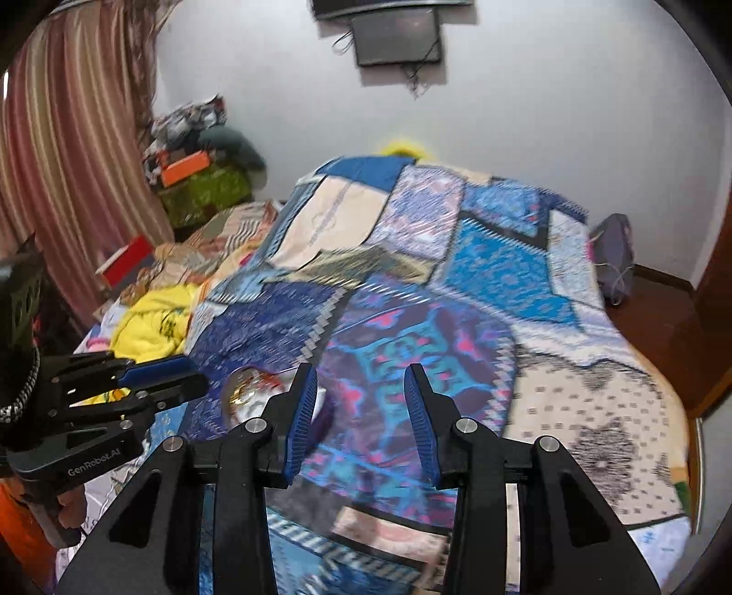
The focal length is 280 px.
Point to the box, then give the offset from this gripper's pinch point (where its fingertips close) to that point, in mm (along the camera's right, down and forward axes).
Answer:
[249, 396], offset (-101, 51, 112)

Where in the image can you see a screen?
[395,39]

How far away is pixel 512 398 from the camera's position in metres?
0.228

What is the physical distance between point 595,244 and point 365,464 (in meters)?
1.430

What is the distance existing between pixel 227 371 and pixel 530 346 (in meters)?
0.348

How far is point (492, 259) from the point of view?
0.517 meters

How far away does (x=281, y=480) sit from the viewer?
65 millimetres

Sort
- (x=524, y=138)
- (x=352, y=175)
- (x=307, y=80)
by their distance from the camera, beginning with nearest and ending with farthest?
(x=352, y=175) < (x=524, y=138) < (x=307, y=80)

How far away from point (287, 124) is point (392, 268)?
1407 millimetres

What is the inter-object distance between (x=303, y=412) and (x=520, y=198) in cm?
69.7

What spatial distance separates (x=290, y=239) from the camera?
0.567 m

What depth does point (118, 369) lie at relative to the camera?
0.457 feet

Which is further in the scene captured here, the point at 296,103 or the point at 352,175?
the point at 296,103

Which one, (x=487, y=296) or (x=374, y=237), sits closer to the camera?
(x=487, y=296)

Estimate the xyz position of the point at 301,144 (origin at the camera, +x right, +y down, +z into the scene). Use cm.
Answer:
(-31.5, -89.9, 140.6)

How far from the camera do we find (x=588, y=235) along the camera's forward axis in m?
0.519

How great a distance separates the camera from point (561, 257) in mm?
507

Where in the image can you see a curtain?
(68, 151)

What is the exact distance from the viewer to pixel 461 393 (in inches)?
9.43

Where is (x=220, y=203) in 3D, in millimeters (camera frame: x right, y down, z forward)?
(-797, -582, 1449)
